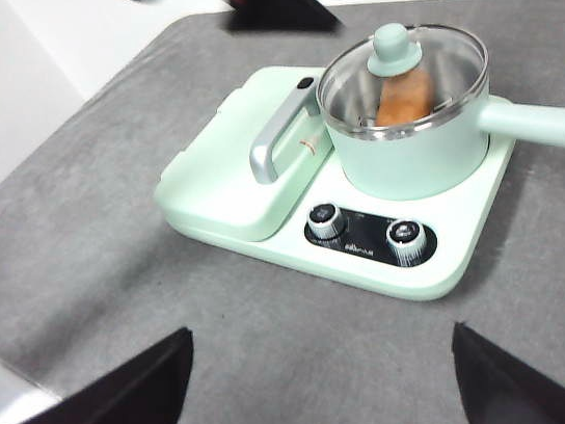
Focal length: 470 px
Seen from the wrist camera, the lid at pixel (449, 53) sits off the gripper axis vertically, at 7 centimetres up.
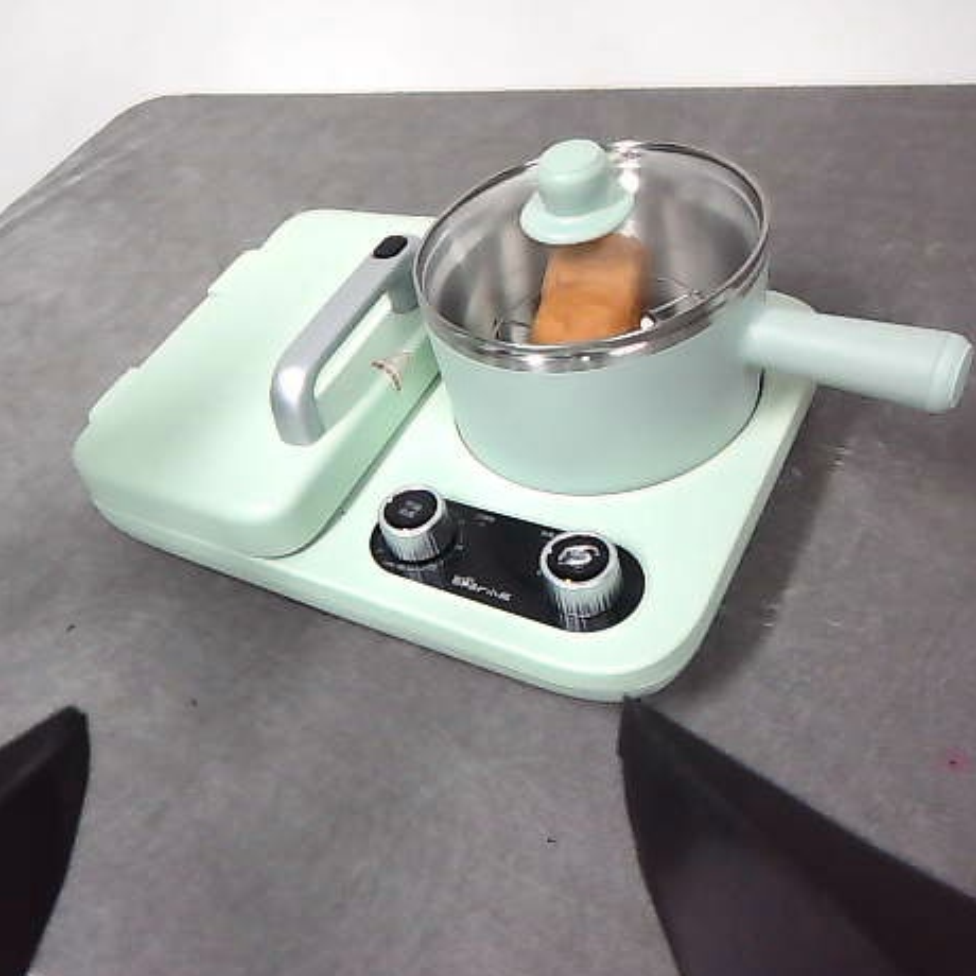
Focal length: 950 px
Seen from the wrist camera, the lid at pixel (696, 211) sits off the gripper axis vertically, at 4 centimetres up.
